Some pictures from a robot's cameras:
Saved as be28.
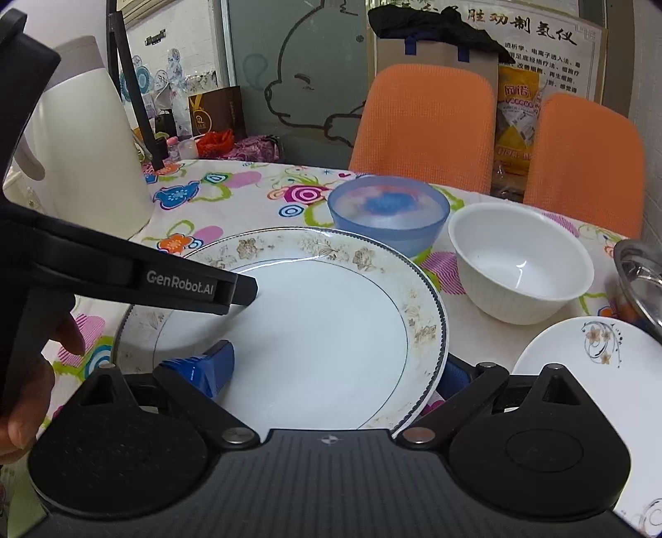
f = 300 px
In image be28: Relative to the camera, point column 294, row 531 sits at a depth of 3.2 centimeters.
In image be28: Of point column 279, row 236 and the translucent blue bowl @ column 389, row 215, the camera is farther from the translucent blue bowl @ column 389, row 215.
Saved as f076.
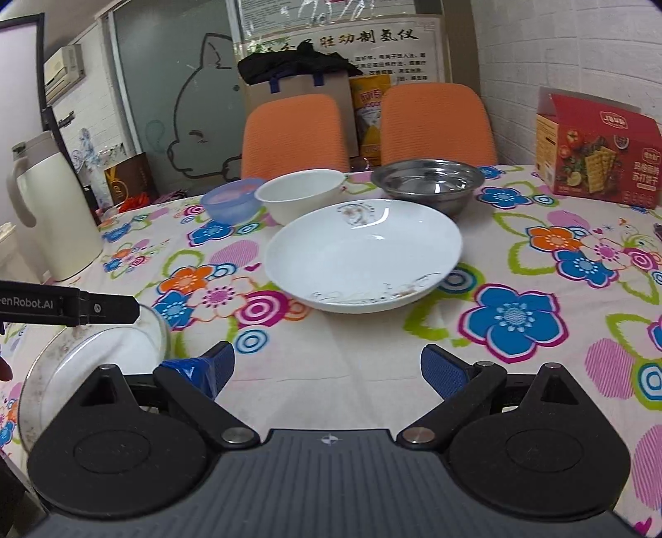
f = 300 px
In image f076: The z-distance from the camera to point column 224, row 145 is 145.3 centimeters.
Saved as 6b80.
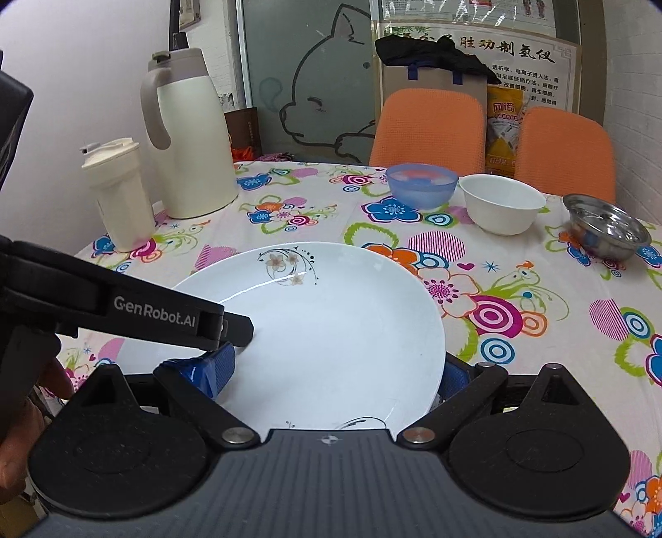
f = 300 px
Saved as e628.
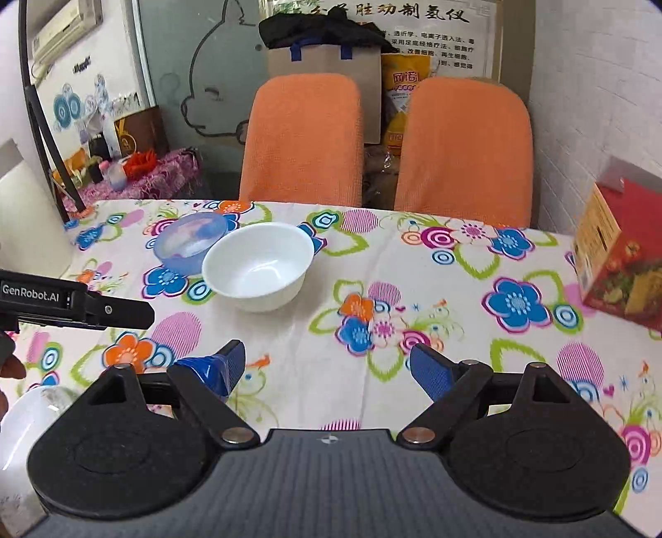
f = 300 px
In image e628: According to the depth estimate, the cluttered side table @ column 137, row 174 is 124.2 centimeters from the camera.
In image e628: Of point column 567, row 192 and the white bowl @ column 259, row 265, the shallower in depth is the white bowl @ column 259, row 265.
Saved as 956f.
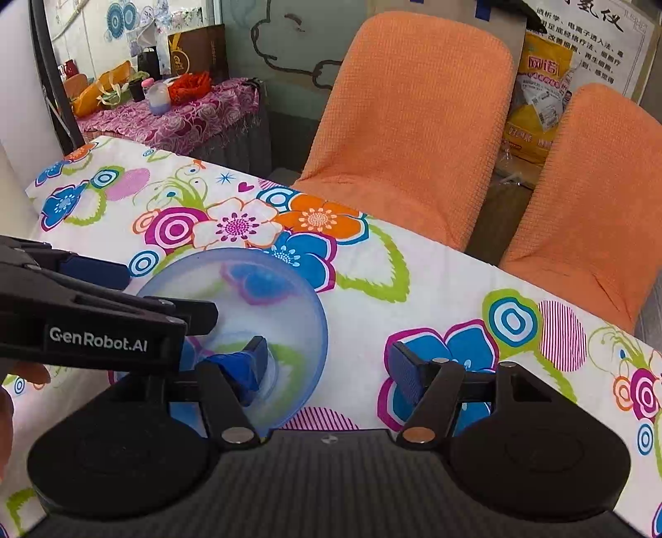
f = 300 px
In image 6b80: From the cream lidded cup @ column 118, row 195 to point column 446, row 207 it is 43.1 centimeters.
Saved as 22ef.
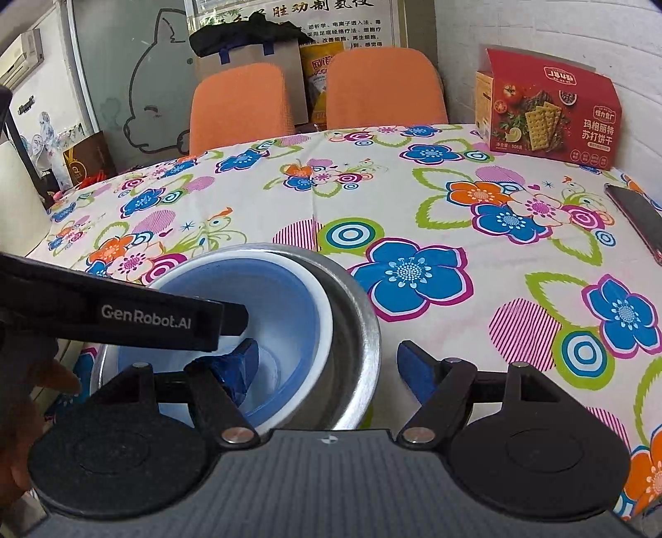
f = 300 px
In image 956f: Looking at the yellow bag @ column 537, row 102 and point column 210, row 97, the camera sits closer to the yellow bag @ column 537, row 102.
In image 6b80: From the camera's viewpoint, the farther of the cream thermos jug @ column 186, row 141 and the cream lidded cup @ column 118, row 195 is the cream thermos jug.
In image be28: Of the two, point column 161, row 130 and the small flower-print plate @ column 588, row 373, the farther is point column 161, row 130.
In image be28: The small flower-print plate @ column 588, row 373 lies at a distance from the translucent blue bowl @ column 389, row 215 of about 22.6 centimeters.
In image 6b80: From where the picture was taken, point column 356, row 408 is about 12.3 centimeters away.
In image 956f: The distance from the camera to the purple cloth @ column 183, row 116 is 92.6 centimeters.
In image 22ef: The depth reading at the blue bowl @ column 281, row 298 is 14.1 centimeters.
